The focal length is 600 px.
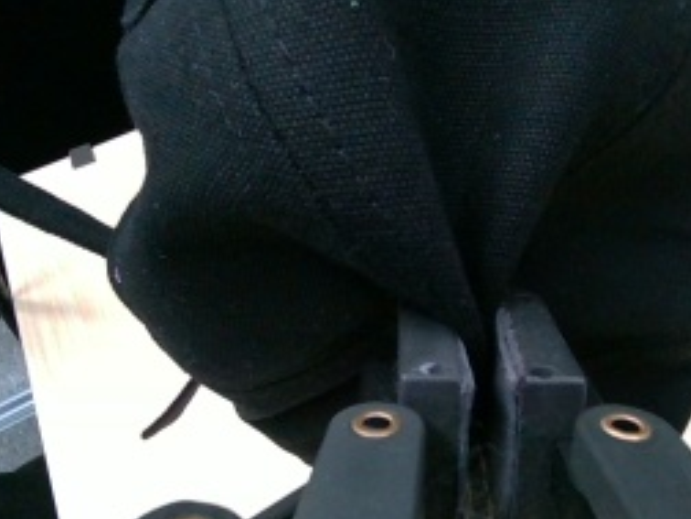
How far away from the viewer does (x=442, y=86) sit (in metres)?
0.08

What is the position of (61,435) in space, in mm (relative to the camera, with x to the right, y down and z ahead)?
(-149, 93, 326)

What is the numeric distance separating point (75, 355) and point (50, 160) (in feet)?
3.11

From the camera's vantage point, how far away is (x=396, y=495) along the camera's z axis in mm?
58

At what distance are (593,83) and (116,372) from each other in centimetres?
33.3

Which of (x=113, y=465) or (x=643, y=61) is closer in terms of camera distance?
(x=643, y=61)

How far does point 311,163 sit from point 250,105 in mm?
10

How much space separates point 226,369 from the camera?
0.11m

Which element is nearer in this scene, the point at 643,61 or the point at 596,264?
the point at 643,61

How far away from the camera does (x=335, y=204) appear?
0.08 metres

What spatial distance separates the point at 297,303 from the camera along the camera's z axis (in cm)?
9.6

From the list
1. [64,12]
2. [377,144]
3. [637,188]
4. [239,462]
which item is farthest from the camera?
[64,12]

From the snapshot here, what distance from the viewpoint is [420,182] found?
79mm

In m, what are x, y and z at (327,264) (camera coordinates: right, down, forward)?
(-0.002, 0.001, 0.092)

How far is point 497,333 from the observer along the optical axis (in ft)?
0.29

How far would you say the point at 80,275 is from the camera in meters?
0.44

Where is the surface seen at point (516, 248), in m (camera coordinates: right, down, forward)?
(0.026, -0.002, 0.089)

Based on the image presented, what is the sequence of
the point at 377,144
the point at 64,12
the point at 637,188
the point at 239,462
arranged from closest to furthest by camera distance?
the point at 377,144, the point at 637,188, the point at 239,462, the point at 64,12

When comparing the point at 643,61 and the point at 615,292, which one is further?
the point at 615,292

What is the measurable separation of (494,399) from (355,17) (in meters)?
0.06

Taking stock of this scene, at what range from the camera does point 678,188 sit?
0.326 ft
